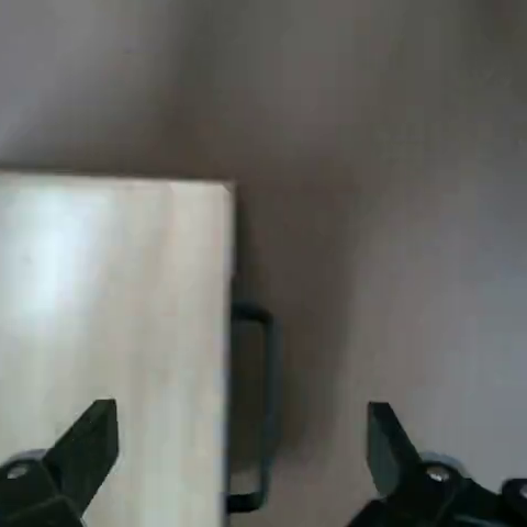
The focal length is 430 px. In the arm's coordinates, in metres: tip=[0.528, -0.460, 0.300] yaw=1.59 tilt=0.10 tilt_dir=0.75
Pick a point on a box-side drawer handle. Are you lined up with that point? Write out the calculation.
Box-side drawer handle: at (271, 405)
Where the gripper would land: (245, 260)
Offset right in the picture ≈ 0.028 m
Offset up in the picture ≈ -0.171 m
Picture right, in the arm's axes = (cos(yaw), sin(yaw)) = (cos(1.59), sin(1.59)) = (-0.019, 1.000)
Picture up, in the arm's axes = (-sin(yaw), cos(yaw)) = (-1.000, -0.019)
Move = offset right · picture right + offset up · picture up = 0.028 · (-0.019, 1.000) + (-0.171) · (-1.000, -0.019) = (0.170, 0.031) m
New position = tip + move = (0.528, -0.460) + (0.170, 0.031) = (0.698, -0.429) m
Distance to move = √(0.170² + 0.031²) = 0.173 m
Lined up (within 0.02 m)? 0.173 ≥ 0.02, so no
